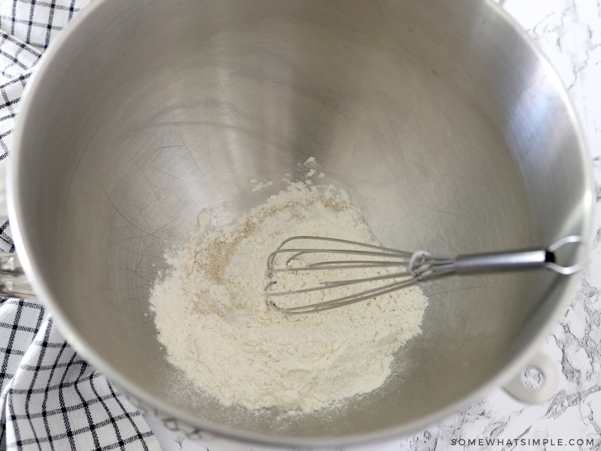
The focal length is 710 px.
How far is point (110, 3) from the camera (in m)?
0.311
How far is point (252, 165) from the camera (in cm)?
39.9
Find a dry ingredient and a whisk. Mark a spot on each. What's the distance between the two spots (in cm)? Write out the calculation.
Dry ingredient: at (261, 334), depth ≈ 35.2 cm
Whisk: at (386, 259), depth ≈ 37.5 cm
Offset across the image ≈ 7.5 cm
Depth offset = 37.5 - 35.2 = 2.3 cm
Distance = √(offset across the image² + depth offset²) = √(7.5² + 2.3²) = 7.8 cm
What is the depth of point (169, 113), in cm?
36.4
